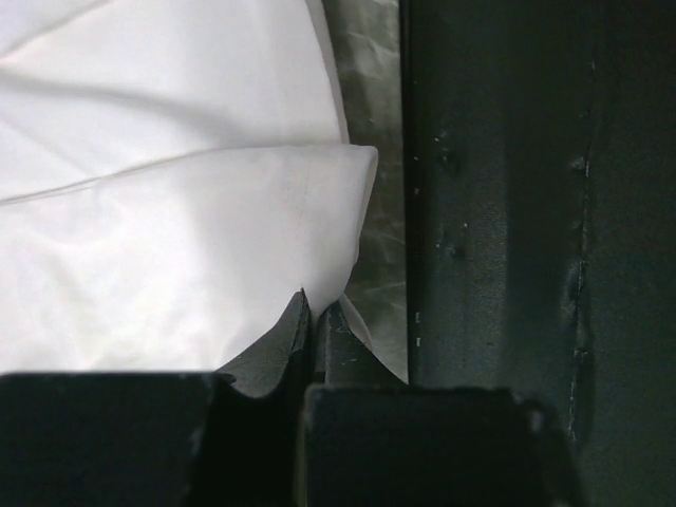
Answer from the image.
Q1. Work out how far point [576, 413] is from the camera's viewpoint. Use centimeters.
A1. approx. 16.6 cm

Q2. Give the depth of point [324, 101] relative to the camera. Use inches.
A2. approx. 6.4 in

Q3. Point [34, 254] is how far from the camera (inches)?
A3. approx. 8.2 in

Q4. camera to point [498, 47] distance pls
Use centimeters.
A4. approx. 14.7 cm

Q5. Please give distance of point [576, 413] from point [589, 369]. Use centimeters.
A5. approx. 2.0 cm

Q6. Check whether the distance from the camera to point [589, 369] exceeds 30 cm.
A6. no

